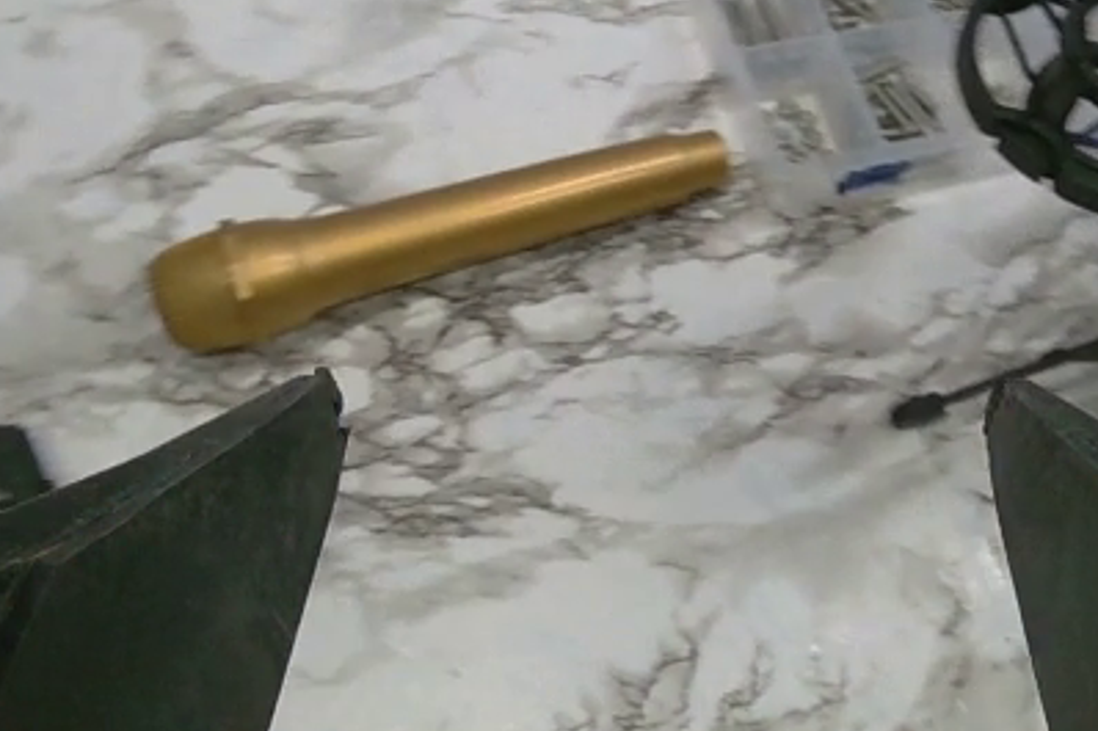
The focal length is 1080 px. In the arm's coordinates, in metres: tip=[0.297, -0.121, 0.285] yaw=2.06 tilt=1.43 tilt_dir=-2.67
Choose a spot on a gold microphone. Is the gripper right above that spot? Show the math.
Gold microphone: pixel (238, 285)
Where the gripper would land: (608, 726)
Gap right in the image ~ -0.142 m
Gap up in the image ~ 0.140 m
Image right, in the arm's axes = (cos(yaw), sin(yaw)) = (cos(2.06), sin(2.06)) = (-0.470, 0.883)
Image up, in the arm's axes = (-sin(yaw), cos(yaw)) = (-0.883, -0.470)
Move = gap right * image right + gap up * image up = -0.142 * (-0.470, 0.883) + 0.140 * (-0.883, -0.470) = (-0.057, -0.191) m
Goal = tip + move = (0.297, -0.121) + (-0.057, -0.191) = (0.240, -0.312) m
Distance to move = sqrt((-0.057)**2 + (-0.191)**2) = 0.199 m
Lined up (within 0.02 m)? 0.199 >= 0.02, so no
